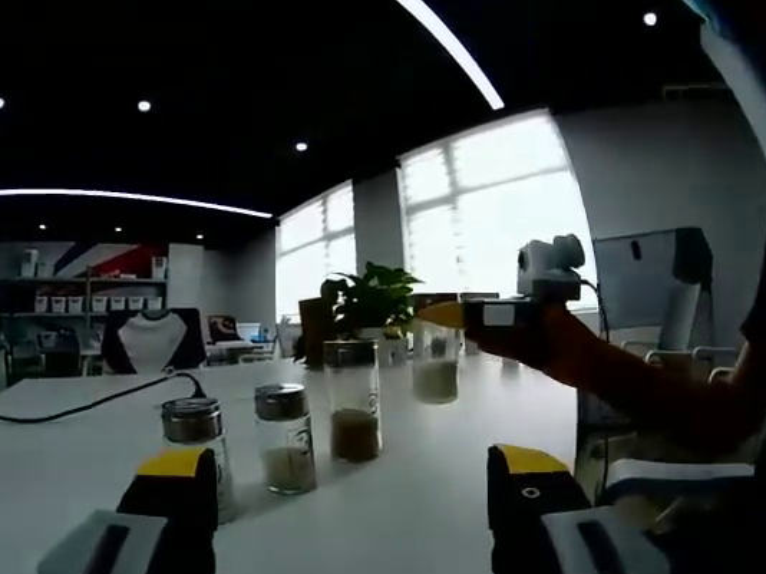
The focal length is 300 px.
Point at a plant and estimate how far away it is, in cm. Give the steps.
Position in the image: (375, 299)
Endpoints: (323, 298), (409, 300)
Apparent size = sqrt((409 - 323)^2 + (300 - 298)^2) = 86 px
True size ≈ 31.0 cm
Distance from the camera = focal length * true size / apparent size = 300 * 31.0 / 86 = 108.1 cm
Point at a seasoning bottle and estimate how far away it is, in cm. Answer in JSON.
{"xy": [281, 409], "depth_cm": 21.5}
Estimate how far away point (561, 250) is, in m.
0.246
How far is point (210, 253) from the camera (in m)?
5.050
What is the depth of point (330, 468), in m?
0.263
